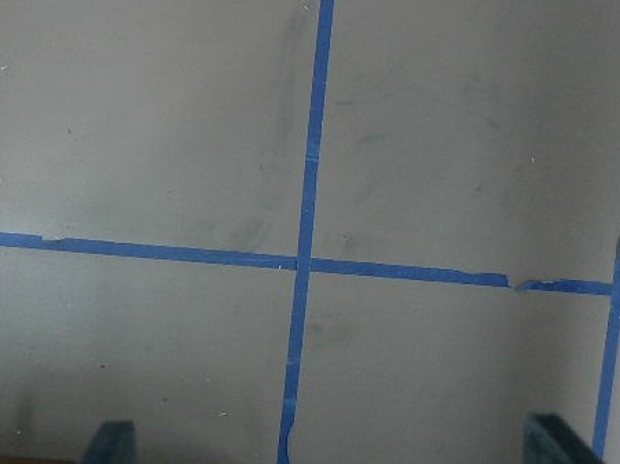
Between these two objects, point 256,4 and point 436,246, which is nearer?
point 256,4

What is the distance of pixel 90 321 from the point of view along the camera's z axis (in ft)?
1.505

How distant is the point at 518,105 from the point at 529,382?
20.8 centimetres

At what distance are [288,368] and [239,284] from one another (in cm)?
7.2

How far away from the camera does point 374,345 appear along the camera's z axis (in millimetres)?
479

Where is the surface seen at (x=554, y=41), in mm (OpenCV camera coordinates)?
(179, -140, 466)

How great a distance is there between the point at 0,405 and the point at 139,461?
10.9cm

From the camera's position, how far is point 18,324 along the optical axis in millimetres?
455

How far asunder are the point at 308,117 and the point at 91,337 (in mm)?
224

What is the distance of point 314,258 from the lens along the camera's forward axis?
18.43 inches

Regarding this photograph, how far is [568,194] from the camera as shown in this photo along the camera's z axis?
0.479 m

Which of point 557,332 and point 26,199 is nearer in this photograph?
point 26,199

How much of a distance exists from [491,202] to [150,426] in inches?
11.80

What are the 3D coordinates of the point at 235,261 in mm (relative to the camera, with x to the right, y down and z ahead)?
(-54, 21, 463)

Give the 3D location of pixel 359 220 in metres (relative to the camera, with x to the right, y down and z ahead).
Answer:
(0.036, -0.009, 0.468)

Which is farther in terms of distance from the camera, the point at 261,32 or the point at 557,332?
the point at 557,332

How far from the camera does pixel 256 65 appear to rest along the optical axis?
44.9 cm

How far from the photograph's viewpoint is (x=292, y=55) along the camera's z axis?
451mm

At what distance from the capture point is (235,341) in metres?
0.469

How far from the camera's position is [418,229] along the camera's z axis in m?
0.472

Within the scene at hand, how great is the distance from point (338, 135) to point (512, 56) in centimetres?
13.9
